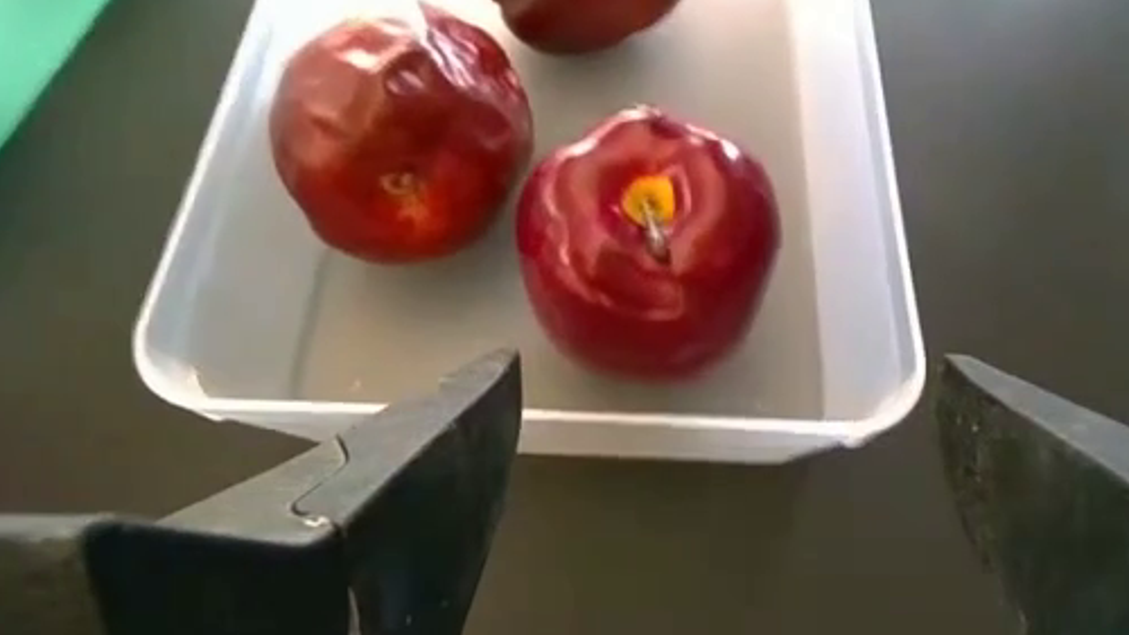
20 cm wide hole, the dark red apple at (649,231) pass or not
Yes
